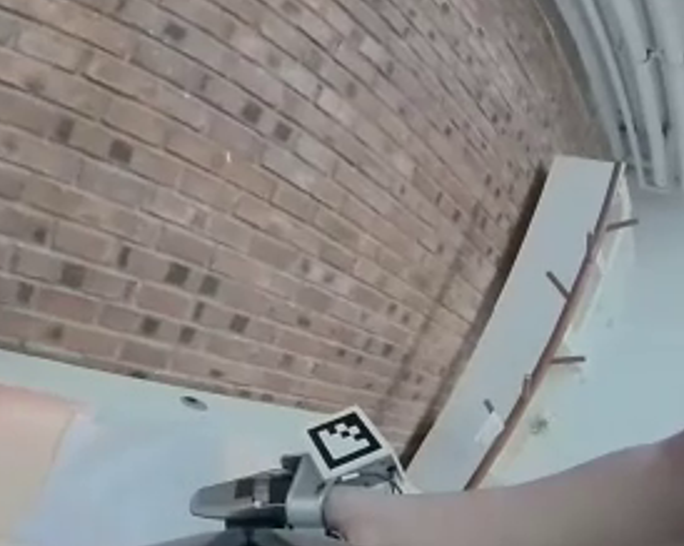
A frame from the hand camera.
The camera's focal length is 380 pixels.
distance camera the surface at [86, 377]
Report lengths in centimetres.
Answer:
Roughly 55.3 cm.
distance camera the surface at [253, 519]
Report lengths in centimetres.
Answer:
Roughly 27.3 cm.
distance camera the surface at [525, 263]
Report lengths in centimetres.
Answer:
Roughly 142.1 cm.
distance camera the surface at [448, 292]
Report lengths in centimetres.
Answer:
Roughly 131.5 cm.
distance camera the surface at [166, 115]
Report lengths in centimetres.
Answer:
Roughly 62.0 cm.
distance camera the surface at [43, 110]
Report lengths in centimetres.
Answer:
Roughly 48.3 cm.
